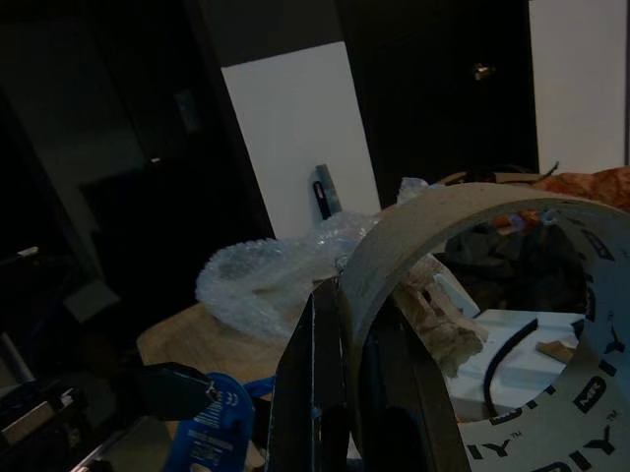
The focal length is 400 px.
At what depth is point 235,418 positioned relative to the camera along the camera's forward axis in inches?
9.85

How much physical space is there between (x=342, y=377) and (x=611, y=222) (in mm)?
69

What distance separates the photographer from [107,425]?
0.635 ft

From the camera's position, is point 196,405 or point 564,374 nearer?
point 564,374

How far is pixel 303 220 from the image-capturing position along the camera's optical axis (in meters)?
1.006

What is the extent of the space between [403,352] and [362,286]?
0.016 metres

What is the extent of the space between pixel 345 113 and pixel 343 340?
1.007m

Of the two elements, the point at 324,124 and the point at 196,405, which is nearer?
the point at 196,405

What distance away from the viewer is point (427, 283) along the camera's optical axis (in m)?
0.122

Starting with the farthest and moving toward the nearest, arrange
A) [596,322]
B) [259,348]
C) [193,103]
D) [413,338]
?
[193,103]
[259,348]
[596,322]
[413,338]

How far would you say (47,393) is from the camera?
7.33 inches

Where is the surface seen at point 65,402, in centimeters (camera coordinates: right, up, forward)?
(-11.7, -8.1, 18.7)

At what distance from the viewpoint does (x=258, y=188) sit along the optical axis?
93.3 centimetres

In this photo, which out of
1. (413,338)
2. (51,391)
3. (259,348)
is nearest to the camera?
(413,338)

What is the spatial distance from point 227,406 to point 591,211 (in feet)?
0.776

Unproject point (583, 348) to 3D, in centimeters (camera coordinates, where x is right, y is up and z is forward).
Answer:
(7.9, -3.5, 11.7)

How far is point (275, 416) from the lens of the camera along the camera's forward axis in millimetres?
66

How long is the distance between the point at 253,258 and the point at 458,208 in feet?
1.164

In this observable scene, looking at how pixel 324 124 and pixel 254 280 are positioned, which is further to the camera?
pixel 324 124

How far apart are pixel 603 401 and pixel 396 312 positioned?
0.243ft

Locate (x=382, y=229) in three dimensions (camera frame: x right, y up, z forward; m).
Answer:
(0.016, 0.000, 0.096)

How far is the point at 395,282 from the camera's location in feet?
0.247

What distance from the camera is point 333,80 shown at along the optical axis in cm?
99.6
